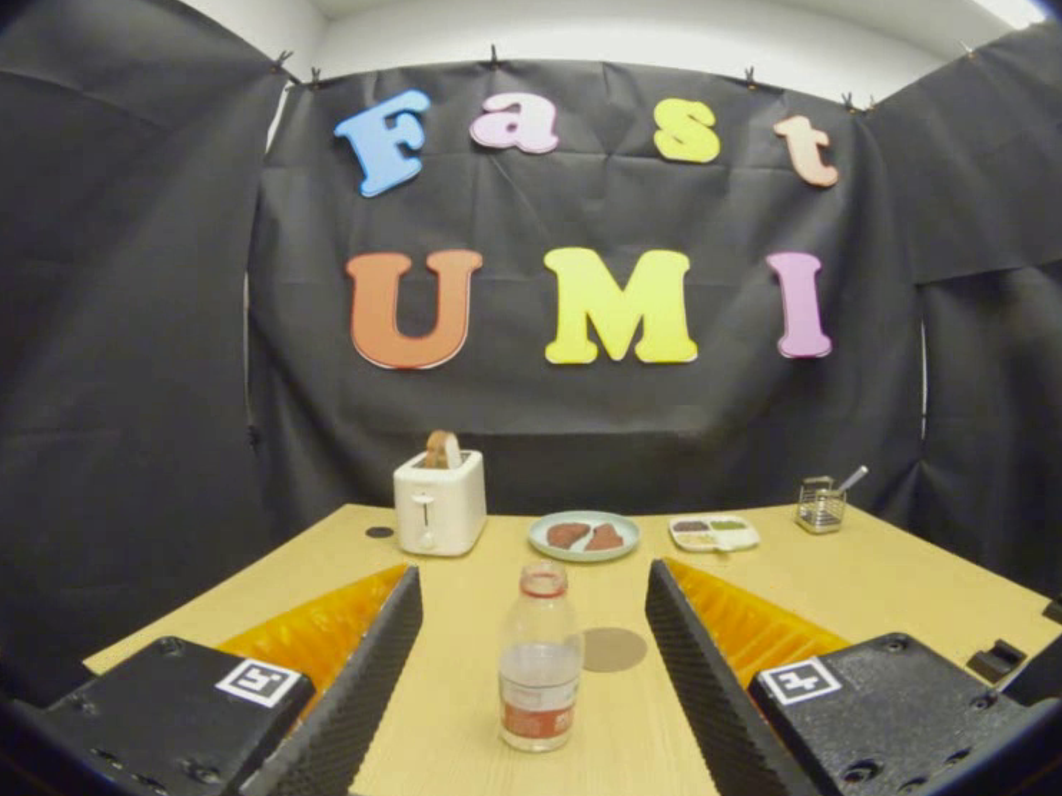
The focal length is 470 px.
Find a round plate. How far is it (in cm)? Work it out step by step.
Position in the image: (591, 518)
Edge pixels: (528, 536), (640, 536)
Size in pixels = 640 - 528 = 112 px
Real size ≈ 19.6 cm
Distance from the camera = focal length * real size / size in pixels = 470 * 19.6 / 112 = 82.2 cm
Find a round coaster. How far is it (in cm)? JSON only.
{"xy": [610, 644], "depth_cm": 45.4}
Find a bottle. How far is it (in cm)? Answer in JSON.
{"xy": [540, 652], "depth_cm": 24.9}
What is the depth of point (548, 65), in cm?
102.2
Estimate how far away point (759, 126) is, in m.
1.018
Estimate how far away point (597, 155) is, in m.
1.024
